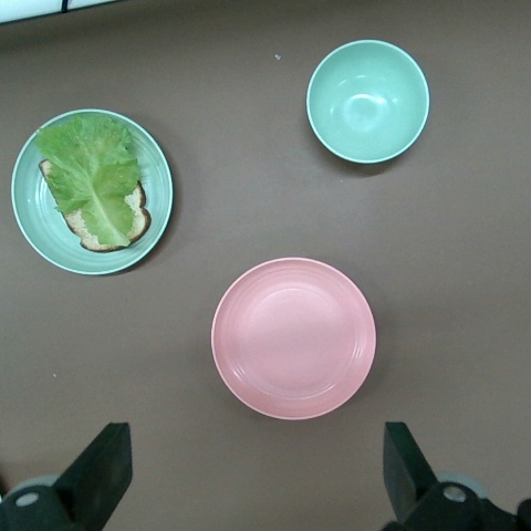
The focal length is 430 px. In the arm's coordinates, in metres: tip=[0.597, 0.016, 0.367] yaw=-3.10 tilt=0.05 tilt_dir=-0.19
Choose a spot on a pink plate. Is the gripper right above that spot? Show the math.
Pink plate: pixel (293, 334)
Where the gripper would land: (291, 297)
Offset right in the image ≈ 0.002 m
Offset up in the image ≈ -0.047 m
Image right, in the arm's axes = (cos(yaw), sin(yaw)) = (cos(-3.10), sin(-3.10)) = (-0.999, -0.042)
Image up, in the arm's axes = (-sin(yaw), cos(yaw)) = (0.042, -0.999)
Move = offset right × image right + offset up × image up = 0.002 × (-0.999, -0.042) + (-0.047) × (0.042, -0.999) = (-0.004, 0.047) m
New position = tip + move = (0.597, 0.016) + (-0.004, 0.047) = (0.593, 0.063) m
Length of the move = √((-0.004)² + 0.047²) = 0.047 m
Lined up (within 0.02 m)? 0.047 ≥ 0.02, so no
